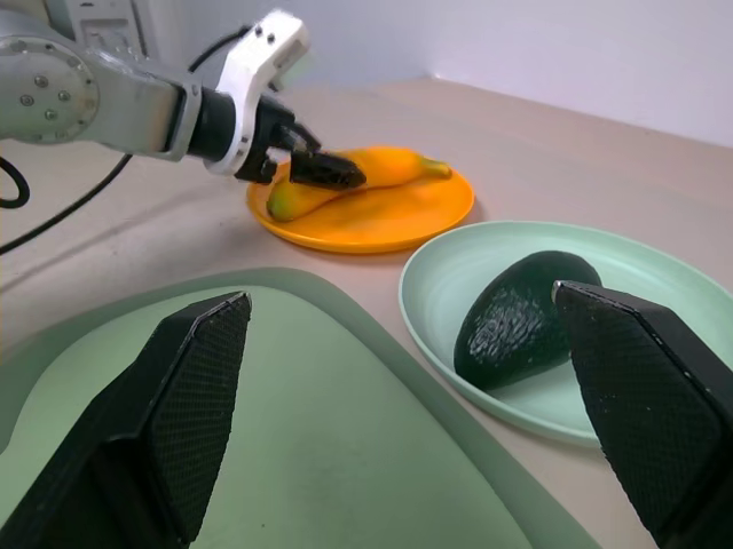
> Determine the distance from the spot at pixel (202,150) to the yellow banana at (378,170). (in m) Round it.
0.16 m
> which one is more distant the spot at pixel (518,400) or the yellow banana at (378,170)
The yellow banana at (378,170)
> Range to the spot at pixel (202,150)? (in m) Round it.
0.31 m
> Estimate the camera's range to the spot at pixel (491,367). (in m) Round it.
0.22 m
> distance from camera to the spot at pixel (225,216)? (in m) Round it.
0.40 m
